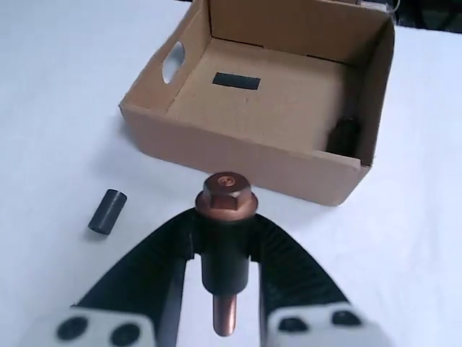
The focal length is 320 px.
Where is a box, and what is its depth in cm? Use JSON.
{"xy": [238, 155], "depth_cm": 25.2}
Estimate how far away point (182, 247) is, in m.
0.112
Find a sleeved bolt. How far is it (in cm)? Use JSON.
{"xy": [227, 196], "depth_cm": 11.4}
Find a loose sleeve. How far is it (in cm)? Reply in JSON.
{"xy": [105, 211], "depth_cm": 25.9}
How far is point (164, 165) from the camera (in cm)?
30.0
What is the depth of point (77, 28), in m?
0.419
